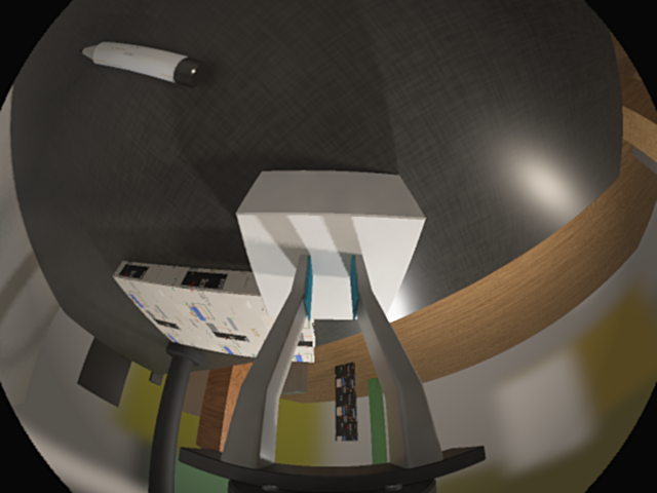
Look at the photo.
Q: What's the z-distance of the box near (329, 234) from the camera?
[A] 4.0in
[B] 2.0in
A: [A]
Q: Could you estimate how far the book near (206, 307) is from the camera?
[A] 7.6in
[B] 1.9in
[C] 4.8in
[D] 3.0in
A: [A]
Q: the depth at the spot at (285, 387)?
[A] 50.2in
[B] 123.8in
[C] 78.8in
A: [C]
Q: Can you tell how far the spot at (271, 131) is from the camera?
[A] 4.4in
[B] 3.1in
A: [A]
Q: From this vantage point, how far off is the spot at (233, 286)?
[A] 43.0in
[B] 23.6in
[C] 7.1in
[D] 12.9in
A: [C]
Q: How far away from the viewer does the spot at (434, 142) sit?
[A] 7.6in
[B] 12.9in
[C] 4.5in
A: [C]
